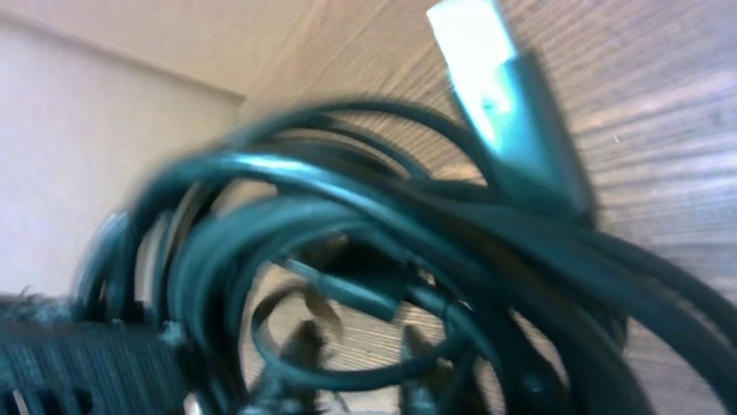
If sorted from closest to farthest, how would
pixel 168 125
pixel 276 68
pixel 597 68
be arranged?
pixel 597 68 → pixel 276 68 → pixel 168 125

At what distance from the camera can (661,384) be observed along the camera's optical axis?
15.1cm

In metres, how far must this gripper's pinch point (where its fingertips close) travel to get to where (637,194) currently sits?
0.15

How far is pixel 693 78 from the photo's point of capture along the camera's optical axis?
15.8 centimetres

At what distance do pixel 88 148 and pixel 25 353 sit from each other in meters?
0.86

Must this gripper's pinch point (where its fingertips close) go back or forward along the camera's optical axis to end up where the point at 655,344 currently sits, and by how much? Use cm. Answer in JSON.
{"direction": "forward", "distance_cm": 5.9}

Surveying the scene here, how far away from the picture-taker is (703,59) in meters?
0.16

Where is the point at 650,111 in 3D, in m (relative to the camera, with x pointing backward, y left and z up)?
(-0.170, -0.131, 0.043)

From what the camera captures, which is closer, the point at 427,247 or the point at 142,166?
the point at 427,247

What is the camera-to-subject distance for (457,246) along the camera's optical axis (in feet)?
0.24

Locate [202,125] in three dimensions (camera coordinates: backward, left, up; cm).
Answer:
(-89.5, 39.3, 19.3)

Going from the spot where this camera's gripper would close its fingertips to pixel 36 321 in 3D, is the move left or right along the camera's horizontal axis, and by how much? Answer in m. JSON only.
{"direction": "left", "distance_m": 0.062}

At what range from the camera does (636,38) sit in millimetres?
180

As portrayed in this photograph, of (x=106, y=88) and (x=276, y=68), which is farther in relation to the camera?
(x=106, y=88)

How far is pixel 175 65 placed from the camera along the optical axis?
2.623ft

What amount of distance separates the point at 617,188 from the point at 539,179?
0.12 metres

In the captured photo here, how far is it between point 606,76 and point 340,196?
0.18m

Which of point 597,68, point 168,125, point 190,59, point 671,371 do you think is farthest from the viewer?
point 168,125

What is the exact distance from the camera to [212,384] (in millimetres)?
77

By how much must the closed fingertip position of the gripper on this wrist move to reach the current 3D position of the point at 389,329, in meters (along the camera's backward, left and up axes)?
(-0.208, -0.020, -0.065)

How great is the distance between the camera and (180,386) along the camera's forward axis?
69 millimetres

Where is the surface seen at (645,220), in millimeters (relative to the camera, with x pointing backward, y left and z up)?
(-165, -124, -7)

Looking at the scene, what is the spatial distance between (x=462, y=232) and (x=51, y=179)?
890 millimetres

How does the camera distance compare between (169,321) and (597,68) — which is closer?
(169,321)

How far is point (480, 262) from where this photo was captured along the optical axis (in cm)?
7.3

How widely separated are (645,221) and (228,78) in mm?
859

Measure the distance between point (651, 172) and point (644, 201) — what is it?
0.043 ft
